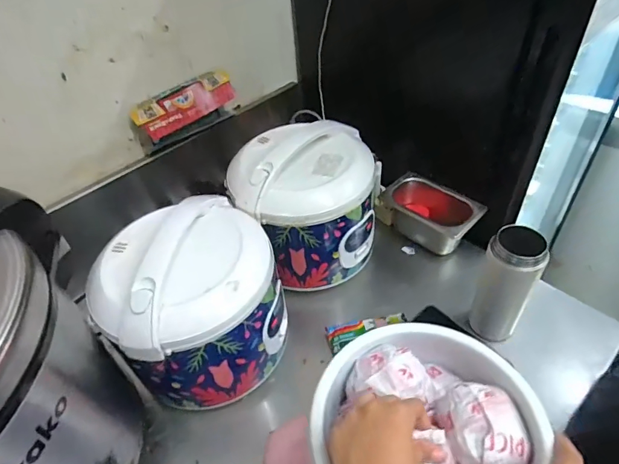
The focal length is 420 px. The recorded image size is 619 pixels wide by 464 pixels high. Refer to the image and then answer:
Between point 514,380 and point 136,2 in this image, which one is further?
point 136,2

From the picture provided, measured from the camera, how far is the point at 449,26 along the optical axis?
686mm

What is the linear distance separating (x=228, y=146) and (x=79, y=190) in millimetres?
376

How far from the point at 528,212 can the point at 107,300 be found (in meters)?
1.126

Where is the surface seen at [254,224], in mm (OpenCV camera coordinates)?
(-80, -11, 615)

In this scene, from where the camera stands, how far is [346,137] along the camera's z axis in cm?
75.1

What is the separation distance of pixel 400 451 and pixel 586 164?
107.9cm

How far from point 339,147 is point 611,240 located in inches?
36.13

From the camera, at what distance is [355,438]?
0.337 meters

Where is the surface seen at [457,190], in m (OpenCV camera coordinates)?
(0.285, -0.080, 0.813)

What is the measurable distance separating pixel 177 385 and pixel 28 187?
39.9 cm

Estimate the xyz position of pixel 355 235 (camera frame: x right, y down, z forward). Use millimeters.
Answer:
(77, 7, 713)

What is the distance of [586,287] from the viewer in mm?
1255

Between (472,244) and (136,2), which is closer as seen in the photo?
(136,2)

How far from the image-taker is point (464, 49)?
688 millimetres

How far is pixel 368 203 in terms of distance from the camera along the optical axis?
709mm

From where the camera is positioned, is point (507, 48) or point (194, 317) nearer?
point (194, 317)

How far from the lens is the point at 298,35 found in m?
0.902

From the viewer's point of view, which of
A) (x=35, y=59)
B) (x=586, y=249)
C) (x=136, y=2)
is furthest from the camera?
(x=586, y=249)

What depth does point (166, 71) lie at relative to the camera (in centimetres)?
76.2

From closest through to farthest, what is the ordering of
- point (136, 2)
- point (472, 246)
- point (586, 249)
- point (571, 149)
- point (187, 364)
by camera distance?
point (187, 364), point (136, 2), point (472, 246), point (571, 149), point (586, 249)

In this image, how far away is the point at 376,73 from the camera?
2.714 ft

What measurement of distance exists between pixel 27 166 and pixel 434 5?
698 millimetres
